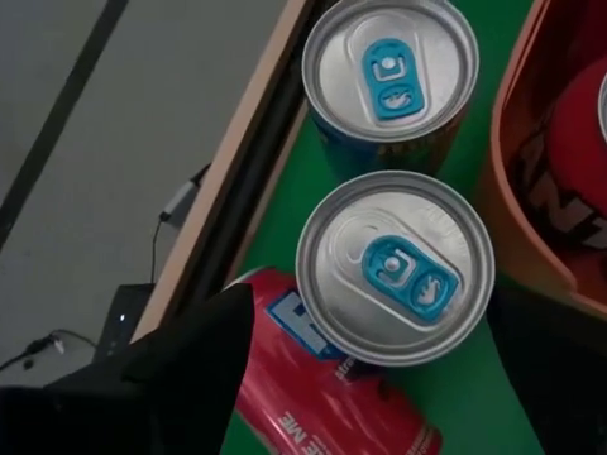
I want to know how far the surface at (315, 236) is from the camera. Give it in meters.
About 0.112 m.
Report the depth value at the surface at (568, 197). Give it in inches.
About 5.2 in.
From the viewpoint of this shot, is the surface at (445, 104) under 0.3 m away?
Yep.
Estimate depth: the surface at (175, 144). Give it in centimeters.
Roughly 123.8 cm.
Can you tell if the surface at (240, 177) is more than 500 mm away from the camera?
Nope.
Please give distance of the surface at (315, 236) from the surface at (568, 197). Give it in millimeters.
89 mm or so.
